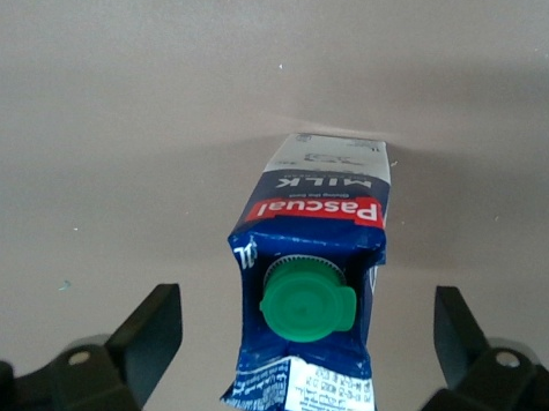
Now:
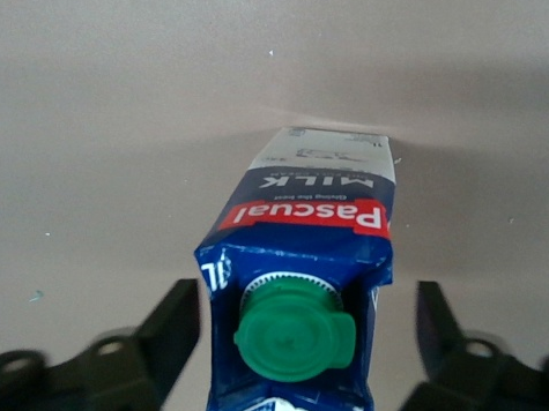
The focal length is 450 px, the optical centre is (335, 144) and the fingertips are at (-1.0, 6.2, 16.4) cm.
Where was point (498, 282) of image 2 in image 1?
[485, 274]
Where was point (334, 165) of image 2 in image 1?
[338, 168]
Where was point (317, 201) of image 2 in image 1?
[324, 198]
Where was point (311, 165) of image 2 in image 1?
[318, 168]
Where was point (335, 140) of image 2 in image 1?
[338, 145]
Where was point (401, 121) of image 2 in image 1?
[397, 128]
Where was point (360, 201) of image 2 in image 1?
[359, 198]
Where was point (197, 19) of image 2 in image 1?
[214, 36]
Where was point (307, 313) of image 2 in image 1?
[318, 287]
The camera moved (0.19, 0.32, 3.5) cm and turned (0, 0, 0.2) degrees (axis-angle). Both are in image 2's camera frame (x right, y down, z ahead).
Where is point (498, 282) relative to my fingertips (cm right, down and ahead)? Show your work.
Match in image 1: (485, 274)
Lens distortion: small
With the camera's turn undone = (485, 274) rotated by (0, 0, -0.2) degrees = (485, 273)
Shift in x = 485 - 498 = -13 px
Pixels from centre = 485 - 335 = 150 px
Depth = (focal length · move right - pixels from centre · move ahead) / shift = (450 · 0.19 - 150 · 3.5) / (-13) = (85.5 - 525) / (-13) = -439.5 / (-13) = 33.8 cm
Right of the camera ≈ 12.4 cm
Down from the camera ≈ 10.4 cm
Offset = (right, down, depth) - fingertips = (12.4, 10.4, 33.8) - (-1.0, 6.2, 16.4) = (13.4, 4.2, 17.4) cm
If I closed now, would that point be between the fingertips? no
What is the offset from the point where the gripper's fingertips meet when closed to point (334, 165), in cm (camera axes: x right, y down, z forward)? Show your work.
Match in image 1: (338, 168)
Lens distortion: small
With the camera's turn undone = (338, 168) rotated by (0, 0, -0.2) degrees = (338, 168)
Shift in x = 338 - 334 = 4 px, too small to triangulate
Depth ≈ 21.7 cm
Right of the camera = (x - centre x) · depth / focal length = (334 - 335) · 21.7 / 450 = 0.0 cm
Down from the camera = (y - centre y) · depth / focal length = (165 - 144) · 21.7 / 450 = 1.0 cm
Offset = (right, down, depth) - fingertips = (0.0, 1.0, 21.7) - (-1.0, 6.2, 16.4) = (1.0, -5.2, 5.3) cm
If I closed now, would that point be between the fingertips? no
